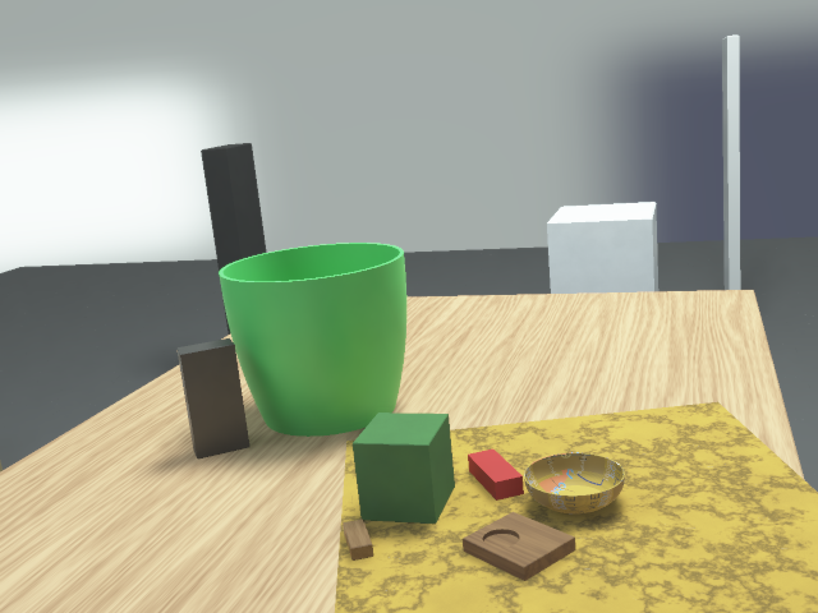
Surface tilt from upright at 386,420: 90 deg
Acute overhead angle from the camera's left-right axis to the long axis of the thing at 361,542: 78 deg
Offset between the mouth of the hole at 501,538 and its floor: 0.5 cm
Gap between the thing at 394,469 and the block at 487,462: 2.6 cm
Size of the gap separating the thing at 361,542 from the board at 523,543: 7.9 cm
